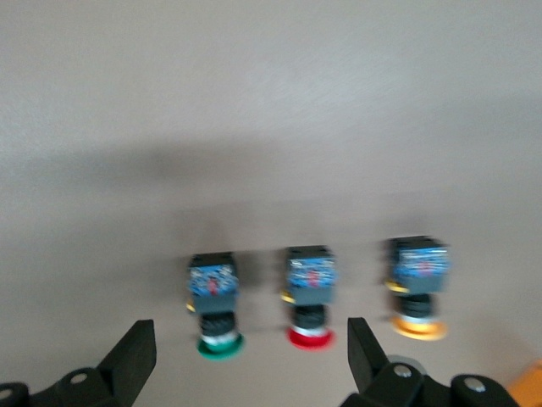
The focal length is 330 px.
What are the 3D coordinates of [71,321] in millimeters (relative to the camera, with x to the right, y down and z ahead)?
(-167, 97, 270)

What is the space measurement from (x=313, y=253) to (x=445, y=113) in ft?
0.485

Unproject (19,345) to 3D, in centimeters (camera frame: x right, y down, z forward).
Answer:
(-21.1, 11.7, 27.1)

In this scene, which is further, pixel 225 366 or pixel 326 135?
pixel 225 366

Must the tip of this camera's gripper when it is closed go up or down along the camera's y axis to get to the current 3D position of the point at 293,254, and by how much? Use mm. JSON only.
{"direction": "up", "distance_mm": 21}

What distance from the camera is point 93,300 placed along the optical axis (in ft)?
0.876

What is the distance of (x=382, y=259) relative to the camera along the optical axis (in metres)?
0.275

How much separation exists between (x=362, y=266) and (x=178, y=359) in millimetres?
179

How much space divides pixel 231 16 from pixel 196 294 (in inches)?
7.82

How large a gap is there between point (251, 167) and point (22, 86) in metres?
0.169

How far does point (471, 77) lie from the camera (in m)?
0.244

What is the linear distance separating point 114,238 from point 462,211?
282 millimetres

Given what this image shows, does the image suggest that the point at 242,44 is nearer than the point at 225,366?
Yes

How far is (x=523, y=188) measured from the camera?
0.268 meters

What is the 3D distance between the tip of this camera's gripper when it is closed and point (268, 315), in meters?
0.122

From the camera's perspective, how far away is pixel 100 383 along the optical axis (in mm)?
101

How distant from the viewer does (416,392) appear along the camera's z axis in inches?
3.72

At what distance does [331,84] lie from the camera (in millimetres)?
239

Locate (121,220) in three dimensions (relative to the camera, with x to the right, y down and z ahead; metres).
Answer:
(-0.117, 0.012, 0.253)

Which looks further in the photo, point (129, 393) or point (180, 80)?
point (180, 80)

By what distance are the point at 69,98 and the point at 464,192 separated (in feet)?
1.016

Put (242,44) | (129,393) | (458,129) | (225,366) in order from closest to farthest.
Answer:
(129,393), (242,44), (458,129), (225,366)

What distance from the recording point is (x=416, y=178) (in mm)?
260

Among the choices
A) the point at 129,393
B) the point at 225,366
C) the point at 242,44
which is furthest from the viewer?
the point at 225,366

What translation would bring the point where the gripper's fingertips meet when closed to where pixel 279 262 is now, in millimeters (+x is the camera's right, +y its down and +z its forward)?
(16, -12, 106)

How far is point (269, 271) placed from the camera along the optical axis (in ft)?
0.889

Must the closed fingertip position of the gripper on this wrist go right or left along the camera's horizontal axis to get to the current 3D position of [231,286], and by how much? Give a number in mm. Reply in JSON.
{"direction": "left", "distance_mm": 20}
